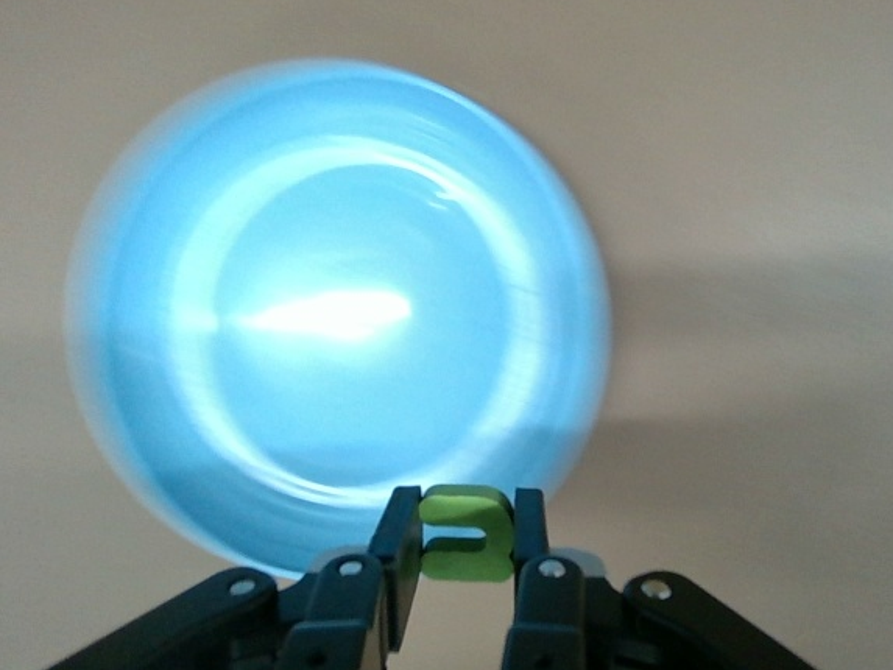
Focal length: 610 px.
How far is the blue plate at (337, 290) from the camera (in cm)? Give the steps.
Physical size ≈ 22.7 cm
Opposite edges: (76, 387), (583, 220)
Size in the image = √((583 − 76)² + (387 − 220)²) = 534 px
Distance from the camera = focal length × physical size ÷ size in the image = 610 × 22.7 ÷ 534 = 25.9 cm
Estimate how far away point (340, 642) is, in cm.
8.9
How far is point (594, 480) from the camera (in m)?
0.255
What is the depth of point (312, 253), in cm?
25.0
